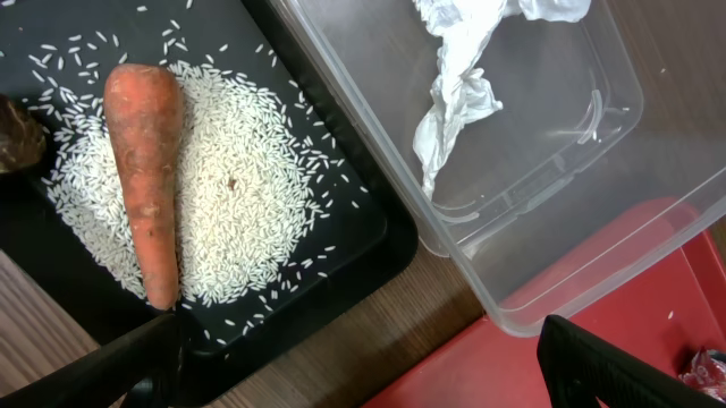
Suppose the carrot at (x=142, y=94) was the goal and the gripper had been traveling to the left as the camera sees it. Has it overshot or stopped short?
stopped short

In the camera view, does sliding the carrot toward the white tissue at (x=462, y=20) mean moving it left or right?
right

